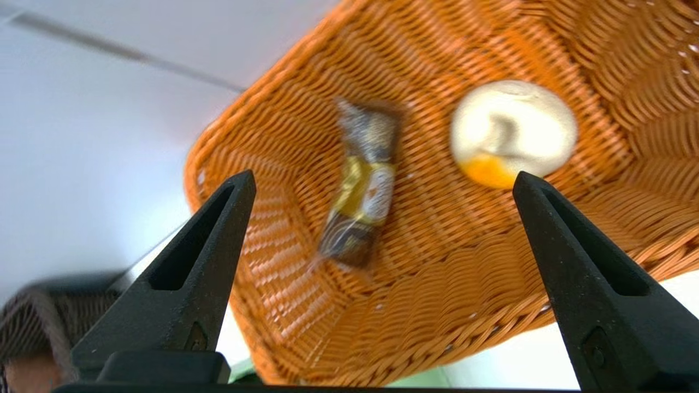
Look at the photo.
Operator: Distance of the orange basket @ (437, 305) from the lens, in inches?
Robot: 8.5 inches
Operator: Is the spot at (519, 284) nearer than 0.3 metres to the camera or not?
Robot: yes
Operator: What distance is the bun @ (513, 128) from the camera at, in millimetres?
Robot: 195 millimetres
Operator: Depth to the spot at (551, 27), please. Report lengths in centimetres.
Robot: 22.0 centimetres
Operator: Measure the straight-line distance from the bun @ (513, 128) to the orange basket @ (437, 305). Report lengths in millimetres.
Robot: 112 millimetres
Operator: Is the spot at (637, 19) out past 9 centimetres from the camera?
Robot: yes
